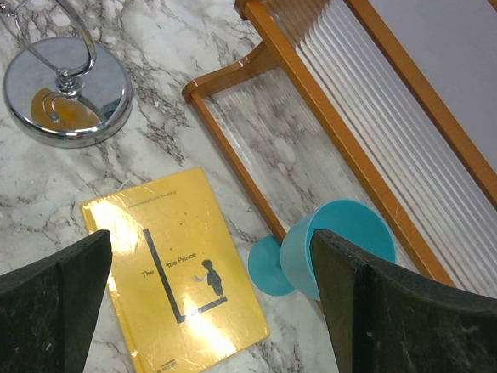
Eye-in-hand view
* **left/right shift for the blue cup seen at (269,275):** right 61 millimetres
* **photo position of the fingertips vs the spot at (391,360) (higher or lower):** higher
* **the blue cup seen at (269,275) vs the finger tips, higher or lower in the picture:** lower
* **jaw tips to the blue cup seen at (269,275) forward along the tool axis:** 102 millimetres
